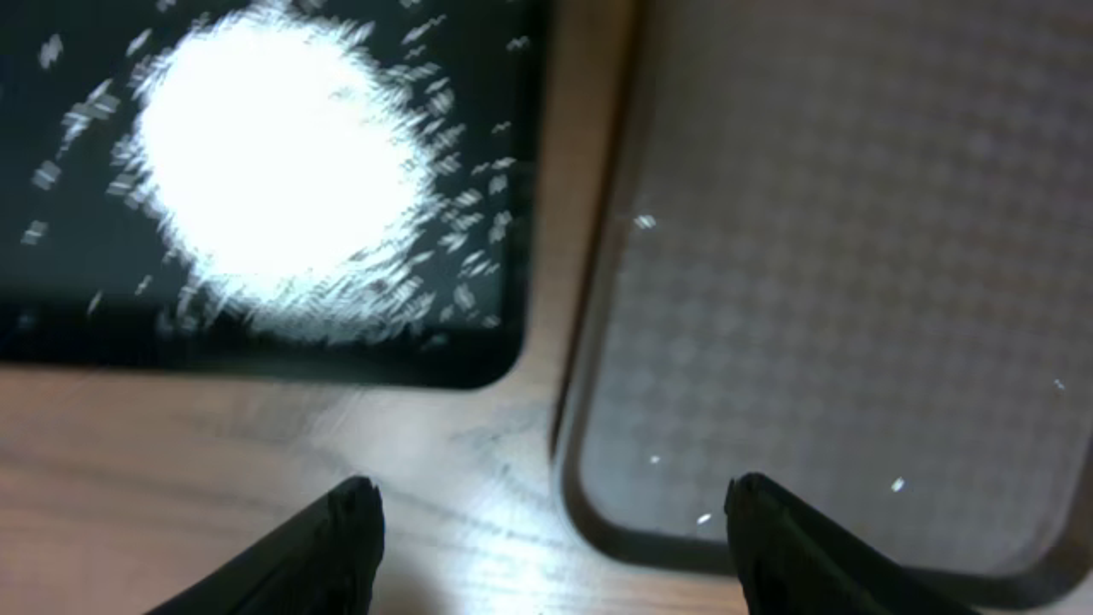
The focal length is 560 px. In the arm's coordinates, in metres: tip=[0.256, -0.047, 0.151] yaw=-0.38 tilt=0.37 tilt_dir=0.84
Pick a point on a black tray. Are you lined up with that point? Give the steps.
Black tray: at (96, 253)
Going straight down, the gripper lands at: (503, 349)
Error right in the image ≈ -0.168 m
Error up in the image ≈ 0.041 m
Image right, in the arm's axes = (cos(yaw), sin(yaw)) = (cos(-0.38), sin(-0.38)) = (0.929, -0.371)
Image up, in the arm's axes = (-sin(yaw), cos(yaw)) = (0.371, 0.929)
Move = error right · image right + error up · image up = -0.168 · (0.929, -0.371) + 0.041 · (0.371, 0.929) = (-0.141, 0.100) m
New position = tip + move = (0.256, -0.047) + (-0.141, 0.100) = (0.115, 0.053) m
Length of the move = √((-0.141)² + 0.100²) = 0.173 m
Lined up (within 0.02 m)? 0.173 ≥ 0.02, so no
